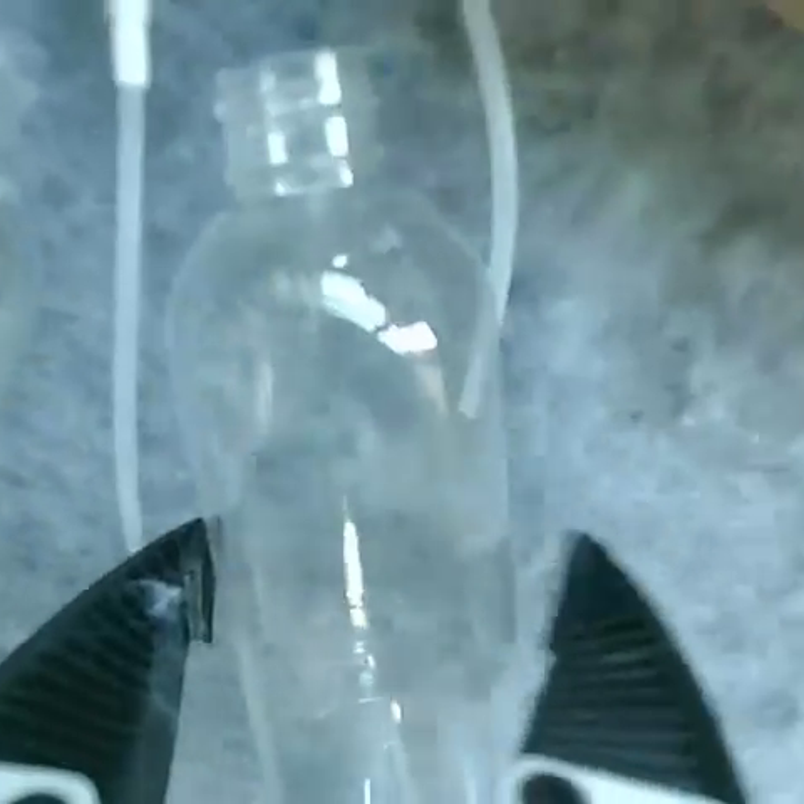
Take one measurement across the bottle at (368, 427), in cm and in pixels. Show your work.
Physical size ≈ 5.0 cm
Endpoints: (186, 442), (500, 417)
Size in the image = √((500 - 186)² + (442 - 417)²) = 315 px
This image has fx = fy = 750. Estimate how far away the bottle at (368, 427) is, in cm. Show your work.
Distance from the camera = focal length · physical size / size in the image = 750 · 5.0 / 315 = 11.9 cm
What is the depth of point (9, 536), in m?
0.132
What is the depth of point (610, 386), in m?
0.118
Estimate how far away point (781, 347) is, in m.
0.115
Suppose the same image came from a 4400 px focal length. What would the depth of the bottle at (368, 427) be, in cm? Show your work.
Distance from the camera = focal length · physical size / size in the image = 4400 · 5.0 / 315 = 69.8 cm
